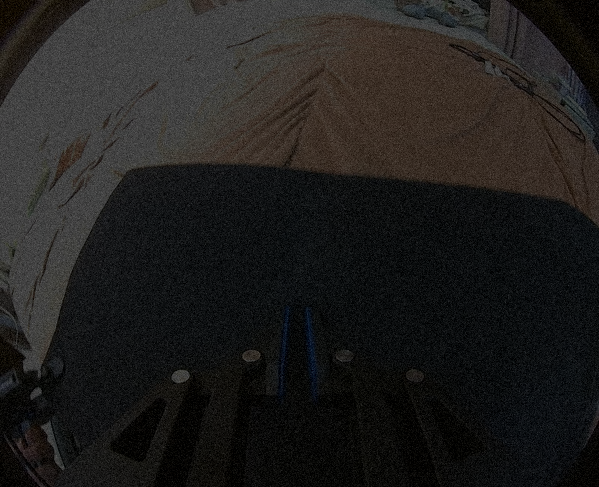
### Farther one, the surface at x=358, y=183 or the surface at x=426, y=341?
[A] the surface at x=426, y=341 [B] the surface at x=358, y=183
B

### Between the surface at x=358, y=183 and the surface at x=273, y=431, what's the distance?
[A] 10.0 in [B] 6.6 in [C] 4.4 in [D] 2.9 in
B

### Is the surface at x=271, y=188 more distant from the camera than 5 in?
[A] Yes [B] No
A

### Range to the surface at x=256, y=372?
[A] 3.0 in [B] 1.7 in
A

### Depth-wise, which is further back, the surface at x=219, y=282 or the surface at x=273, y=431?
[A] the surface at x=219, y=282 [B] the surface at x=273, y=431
A

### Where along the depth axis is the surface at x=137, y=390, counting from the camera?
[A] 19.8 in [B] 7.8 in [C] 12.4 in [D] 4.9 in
D

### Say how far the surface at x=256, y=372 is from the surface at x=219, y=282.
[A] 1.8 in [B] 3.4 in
B

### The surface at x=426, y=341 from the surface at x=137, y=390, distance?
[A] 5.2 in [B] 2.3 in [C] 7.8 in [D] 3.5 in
C

